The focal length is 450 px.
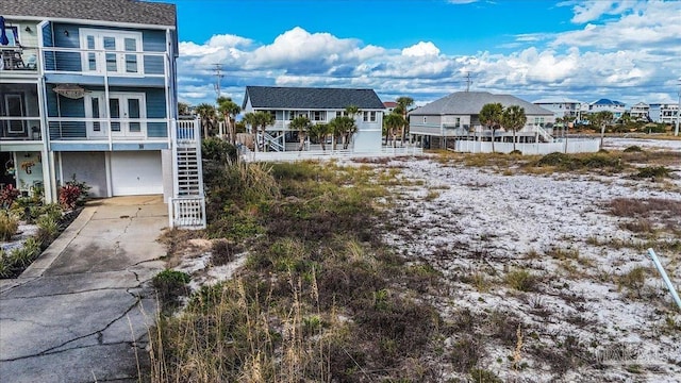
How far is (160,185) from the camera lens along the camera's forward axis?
59.4 ft

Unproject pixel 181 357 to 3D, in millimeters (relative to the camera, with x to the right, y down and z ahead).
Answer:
(-1933, 2023, 5441)

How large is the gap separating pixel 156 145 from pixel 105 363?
466 inches

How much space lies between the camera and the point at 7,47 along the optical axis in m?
14.7

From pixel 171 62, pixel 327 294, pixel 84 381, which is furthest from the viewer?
pixel 171 62

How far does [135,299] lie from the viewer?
768 cm

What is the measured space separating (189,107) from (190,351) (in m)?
44.8

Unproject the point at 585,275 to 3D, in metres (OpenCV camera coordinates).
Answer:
(4.78, 1.63, 8.73)

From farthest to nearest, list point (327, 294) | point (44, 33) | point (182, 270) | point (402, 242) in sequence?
point (44, 33) > point (402, 242) > point (182, 270) > point (327, 294)

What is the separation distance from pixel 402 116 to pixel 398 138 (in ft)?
37.3

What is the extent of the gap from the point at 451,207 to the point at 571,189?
6.96 meters

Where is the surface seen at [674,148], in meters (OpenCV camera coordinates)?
(30.79, -3.98, 41.34)

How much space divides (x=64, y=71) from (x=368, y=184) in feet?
42.2

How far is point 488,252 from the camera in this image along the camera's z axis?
10289 millimetres

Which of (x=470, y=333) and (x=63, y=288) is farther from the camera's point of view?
(x=63, y=288)

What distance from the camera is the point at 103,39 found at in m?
17.5

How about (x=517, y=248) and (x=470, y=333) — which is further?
(x=517, y=248)

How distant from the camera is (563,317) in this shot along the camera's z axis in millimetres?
6898

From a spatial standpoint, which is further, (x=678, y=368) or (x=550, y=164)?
(x=550, y=164)

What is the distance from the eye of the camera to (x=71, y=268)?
9.34 meters

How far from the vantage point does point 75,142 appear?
1544 cm

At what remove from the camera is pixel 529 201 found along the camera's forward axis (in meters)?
16.5

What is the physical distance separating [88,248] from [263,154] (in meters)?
23.7
